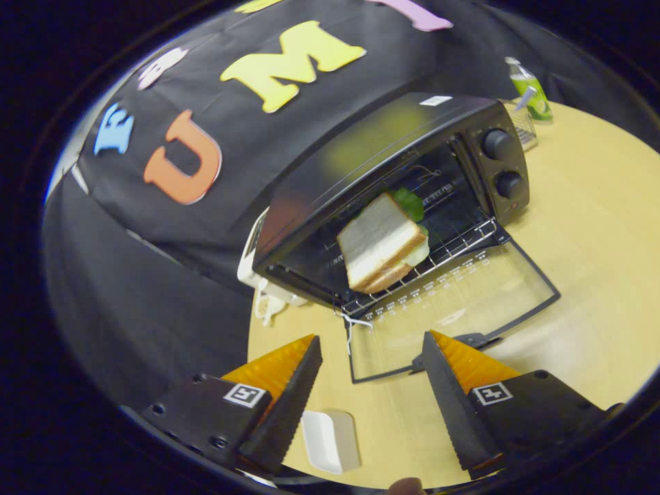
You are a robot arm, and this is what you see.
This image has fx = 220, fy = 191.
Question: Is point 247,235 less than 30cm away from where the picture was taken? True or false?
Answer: false

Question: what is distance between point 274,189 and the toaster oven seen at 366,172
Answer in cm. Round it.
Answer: Just about 50cm.

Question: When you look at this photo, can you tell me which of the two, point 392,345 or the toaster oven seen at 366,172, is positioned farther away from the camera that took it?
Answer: Probably point 392,345.

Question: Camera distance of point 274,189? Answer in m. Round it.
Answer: It's 0.63m away.

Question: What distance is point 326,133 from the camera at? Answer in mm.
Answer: I'd say 532mm.

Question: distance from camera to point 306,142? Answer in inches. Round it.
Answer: Estimated at 22in.

